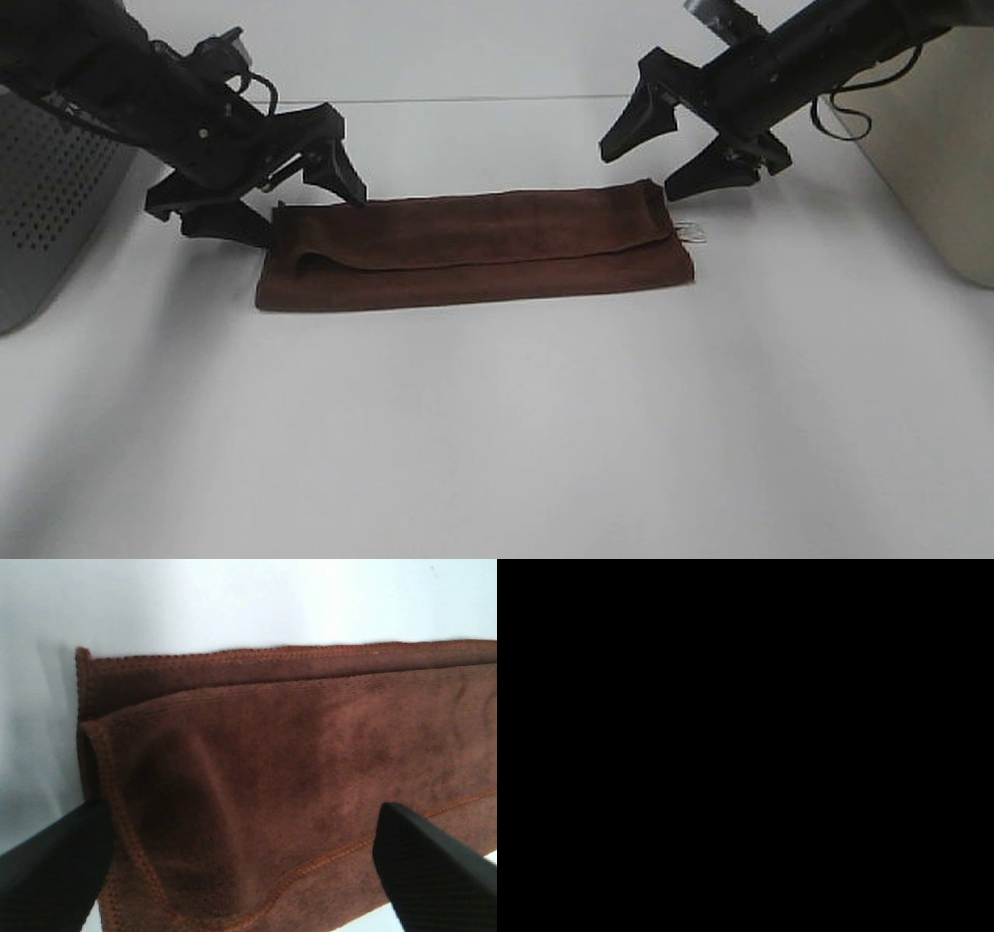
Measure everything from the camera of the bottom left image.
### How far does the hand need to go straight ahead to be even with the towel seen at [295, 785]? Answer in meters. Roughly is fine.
Roughly 0.05 m ahead of the tips.

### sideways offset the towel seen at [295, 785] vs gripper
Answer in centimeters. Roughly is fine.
It's 2 cm to the right.

